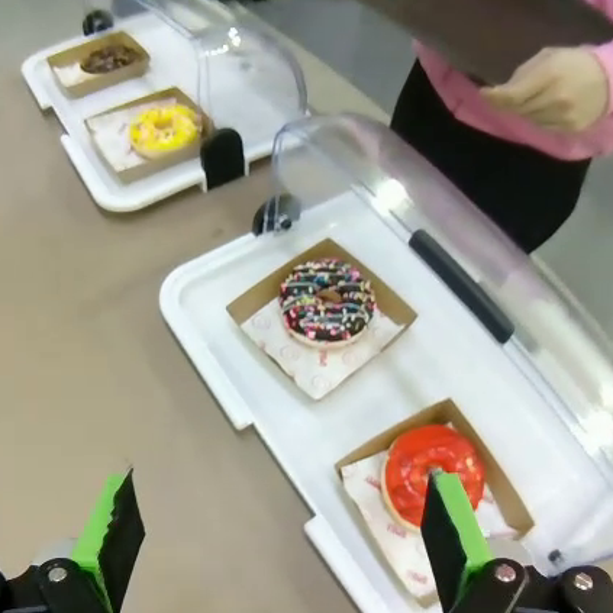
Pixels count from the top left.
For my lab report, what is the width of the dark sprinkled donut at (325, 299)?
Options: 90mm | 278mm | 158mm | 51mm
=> 90mm
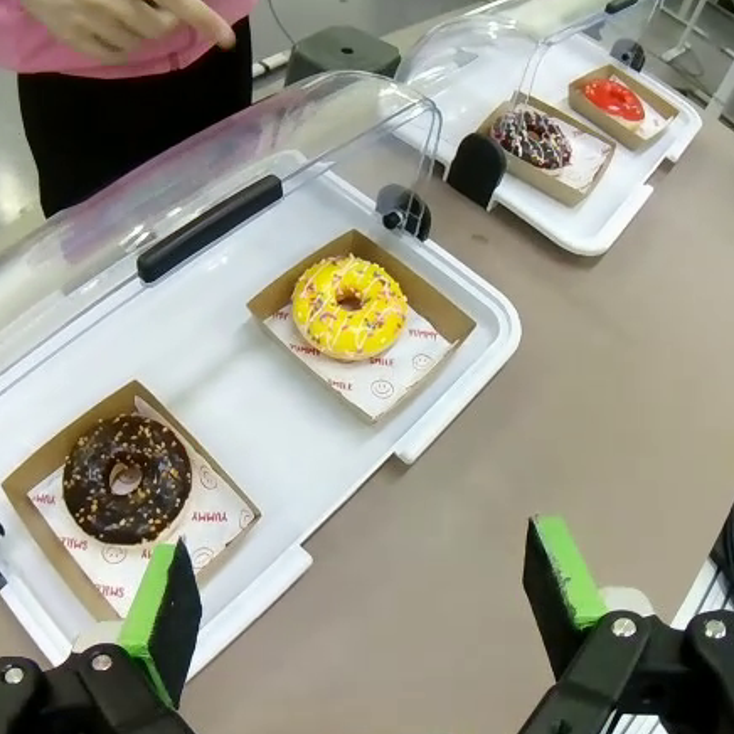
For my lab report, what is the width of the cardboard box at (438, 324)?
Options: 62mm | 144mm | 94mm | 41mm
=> 144mm
